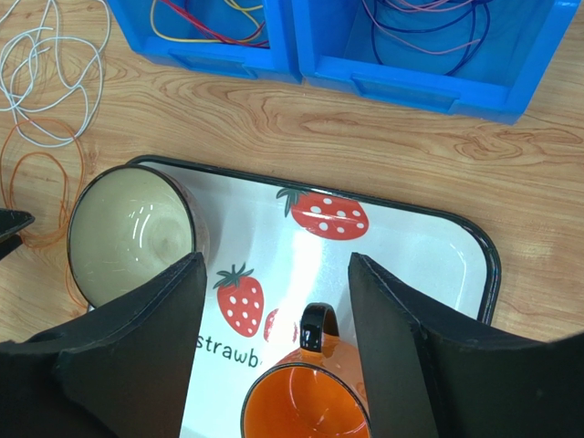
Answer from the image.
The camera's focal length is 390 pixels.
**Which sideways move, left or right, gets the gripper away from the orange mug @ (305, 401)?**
left

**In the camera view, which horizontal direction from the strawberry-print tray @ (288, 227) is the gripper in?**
left

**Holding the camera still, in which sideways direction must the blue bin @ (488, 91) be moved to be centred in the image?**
left

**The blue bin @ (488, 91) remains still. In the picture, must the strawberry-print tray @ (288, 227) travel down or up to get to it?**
up

